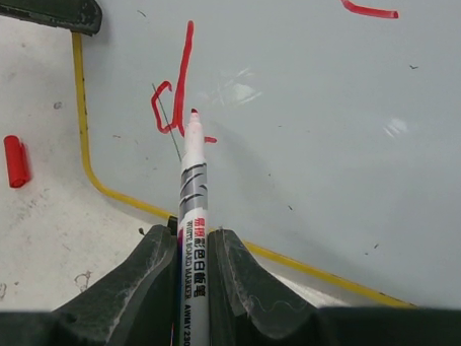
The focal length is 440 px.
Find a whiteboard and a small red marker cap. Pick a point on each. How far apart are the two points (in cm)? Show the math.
Whiteboard: pixel (417, 122), depth ≈ 17.8 cm
Small red marker cap: pixel (15, 148), depth ≈ 32.8 cm
Offset across the image ≈ 22.7 cm
Depth offset = 32.8 - 17.8 = 15.0 cm
Distance = √(offset across the image² + depth offset²) = √(22.7² + 15.0²) = 27.2 cm
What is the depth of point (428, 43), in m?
0.164
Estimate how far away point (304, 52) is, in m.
0.186
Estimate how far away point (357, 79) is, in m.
0.181
